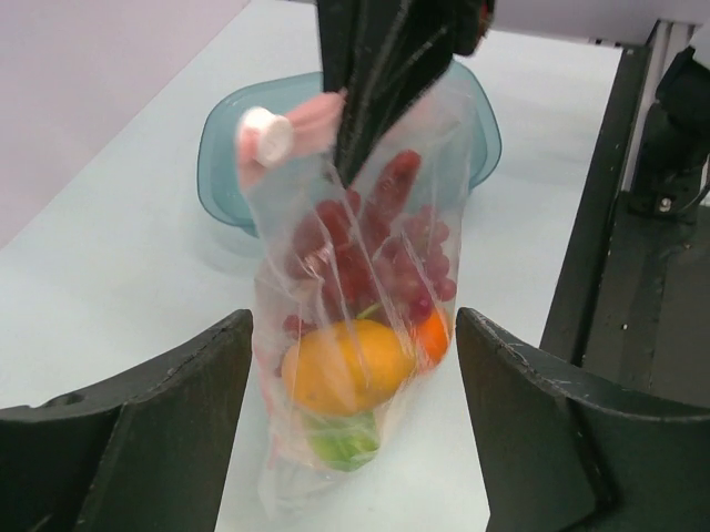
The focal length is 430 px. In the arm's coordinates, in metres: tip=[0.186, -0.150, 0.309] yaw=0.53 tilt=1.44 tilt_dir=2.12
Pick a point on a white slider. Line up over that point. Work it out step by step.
White slider: at (274, 144)
Spot straight below the gripper: (395, 458)
Gap right in the picture ≈ -0.021 m
Gap up in the picture ≈ 0.042 m
Picture right, in the arm's axes = (cos(yaw), sin(yaw)) = (cos(0.53), sin(0.53)) = (0.863, 0.506)
Picture up, in the arm's axes = (-sin(yaw), cos(yaw)) = (-0.506, 0.863)
Move = gap right · picture right + gap up · picture up = -0.021 · (0.863, 0.506) + 0.042 · (-0.506, 0.863) = (-0.039, 0.026) m
Target = tip + move = (0.186, -0.150) + (-0.039, 0.026) = (0.147, -0.124) m
Distance to move = √((-0.039)² + 0.026²) = 0.047 m
Lined up before the move (within 0.02 m)? 0.047 ≥ 0.02, so no
